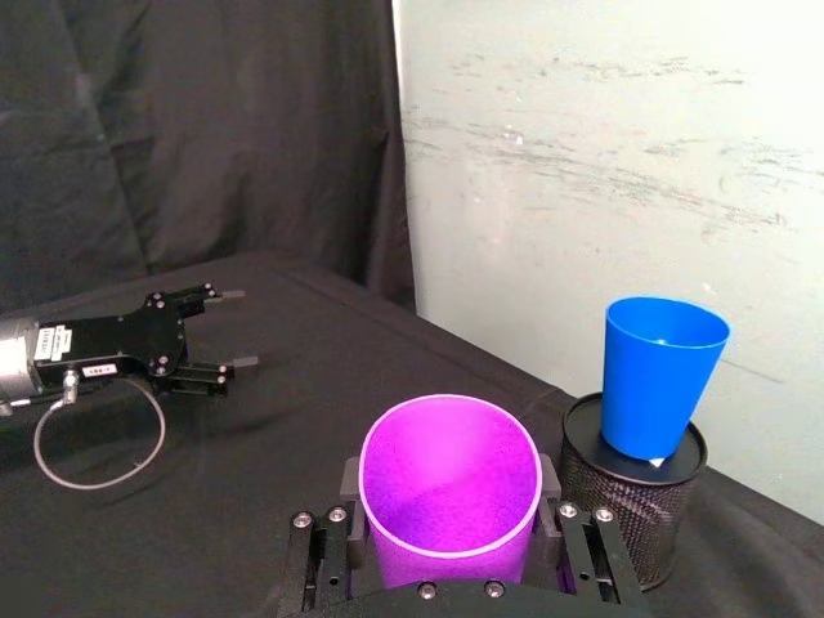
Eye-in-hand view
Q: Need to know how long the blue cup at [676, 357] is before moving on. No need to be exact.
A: approximately 9cm
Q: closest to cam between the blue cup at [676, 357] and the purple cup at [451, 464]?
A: the purple cup
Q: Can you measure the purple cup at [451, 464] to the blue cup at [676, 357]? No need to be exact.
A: approximately 15cm
